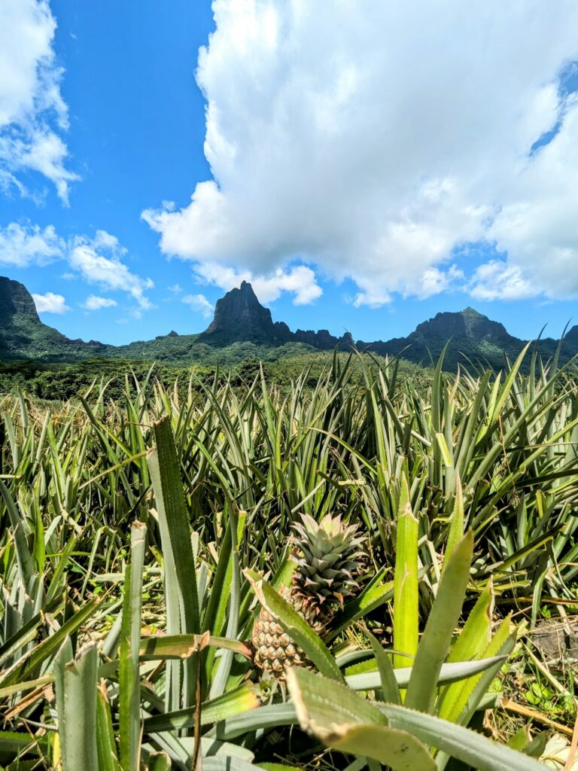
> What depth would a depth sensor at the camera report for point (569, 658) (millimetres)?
829
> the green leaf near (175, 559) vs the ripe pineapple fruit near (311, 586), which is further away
ripe pineapple fruit
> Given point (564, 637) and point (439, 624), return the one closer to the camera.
point (439, 624)
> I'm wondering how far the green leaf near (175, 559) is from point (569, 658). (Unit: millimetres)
796
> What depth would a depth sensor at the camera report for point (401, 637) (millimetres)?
604
